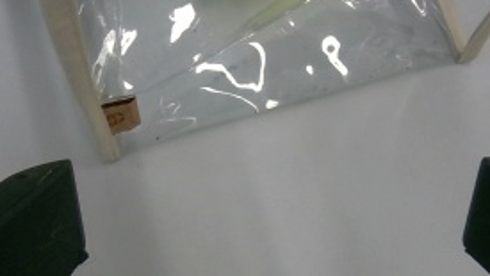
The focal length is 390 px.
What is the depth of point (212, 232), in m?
0.237
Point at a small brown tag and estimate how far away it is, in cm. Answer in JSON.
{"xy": [120, 116], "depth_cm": 20.4}
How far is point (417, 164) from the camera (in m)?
0.248
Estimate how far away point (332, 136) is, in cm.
25.0
